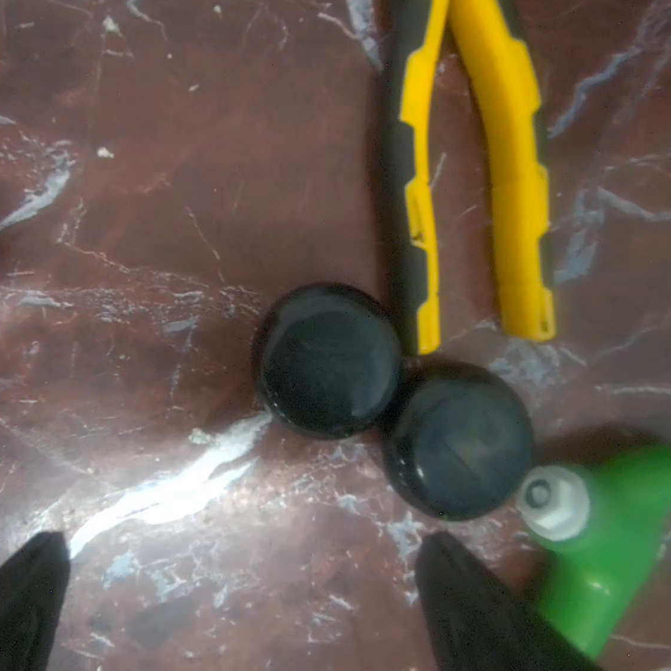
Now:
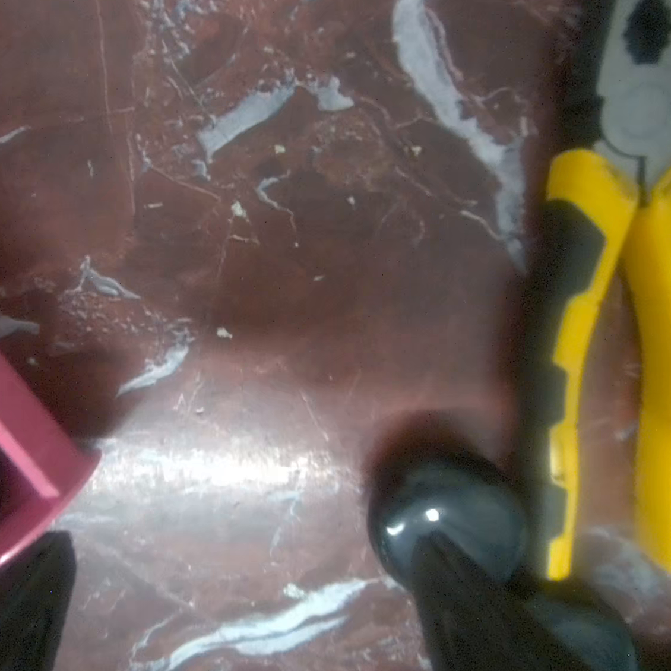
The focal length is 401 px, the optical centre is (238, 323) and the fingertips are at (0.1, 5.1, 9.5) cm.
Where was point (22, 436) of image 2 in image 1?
out of view
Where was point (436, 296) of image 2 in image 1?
[305, 97]
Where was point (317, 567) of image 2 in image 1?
[221, 405]
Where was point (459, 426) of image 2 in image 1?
[342, 231]
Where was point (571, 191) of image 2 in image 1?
out of view
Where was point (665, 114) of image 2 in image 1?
out of view
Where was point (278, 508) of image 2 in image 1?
[175, 341]
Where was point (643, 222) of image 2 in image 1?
out of view
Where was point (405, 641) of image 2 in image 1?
[320, 477]
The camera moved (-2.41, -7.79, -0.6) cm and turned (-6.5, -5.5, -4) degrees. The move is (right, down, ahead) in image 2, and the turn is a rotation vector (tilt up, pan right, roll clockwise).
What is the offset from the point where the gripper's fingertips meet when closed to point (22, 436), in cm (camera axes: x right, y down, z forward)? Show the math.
In image 1: out of view, so can't triangulate
Depth by eye: about 12.1 cm
Right of the camera: about -6.5 cm
Down from the camera: about 3.2 cm
Offset = (right, down, depth) - fingertips = (-6.5, 3.2, 12.1) - (0.1, 5.1, 9.5) = (-6.6, -1.9, 2.6) cm
Between the fingers? no
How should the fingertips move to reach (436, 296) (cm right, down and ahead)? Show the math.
In image 1: (305, 97)
Lens distortion: small
With the camera's turn undone = (305, 97) rotated by (6.5, 5.5, 4) degrees = (371, 33)
Parallax in y = 33 - 296 = -263 px
Pixels from centre = 33 - 323 = -290 px
Depth = (focal length * move down - pixels from centre * move ahead) / parallax = (401 * (-7.79) - (-290) * (-0.6)) / (-263) = (-3123.79 - 174) / (-263) = -3297.79 / (-263) = 12.5 cm
Right of the camera = (x - centre x) * depth / focal length = (436 - 238) * 12.5 / 401 = 6.2 cm
Down from the camera = (y - centre y) * depth / focal length = (296 - 323) * 12.5 / 401 = -0.8 cm
Offset = (right, down, depth) - fingertips = (6.2, -0.8, 12.5) - (0.1, 5.1, 9.5) = (6.1, -5.9, 3.0) cm
Between the fingers? no
